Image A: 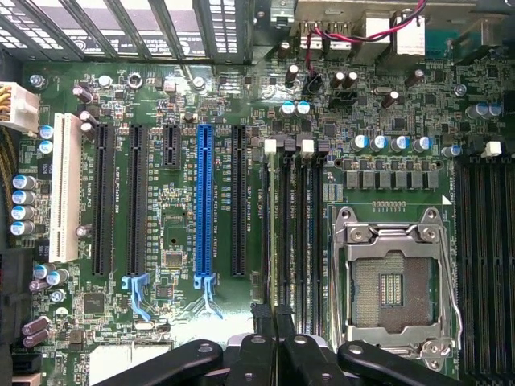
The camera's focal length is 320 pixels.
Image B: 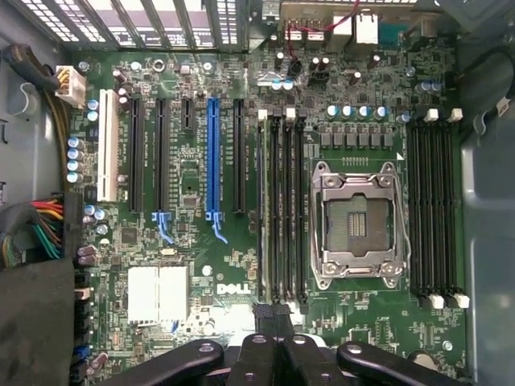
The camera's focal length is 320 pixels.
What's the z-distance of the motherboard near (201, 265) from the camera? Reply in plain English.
The distance between the lens and the motherboard near (201, 265) is 255mm.
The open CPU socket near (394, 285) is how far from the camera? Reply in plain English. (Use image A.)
The distance between the lens and the open CPU socket near (394, 285) is 199mm.
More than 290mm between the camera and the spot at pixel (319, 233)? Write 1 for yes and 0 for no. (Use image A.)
0
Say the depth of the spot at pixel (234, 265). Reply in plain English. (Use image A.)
The spot at pixel (234, 265) has a depth from the camera of 194mm.
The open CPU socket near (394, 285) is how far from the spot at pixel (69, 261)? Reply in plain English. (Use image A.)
Measured in 3D, the distance from the spot at pixel (69, 261) to the open CPU socket near (394, 285) is 203mm.
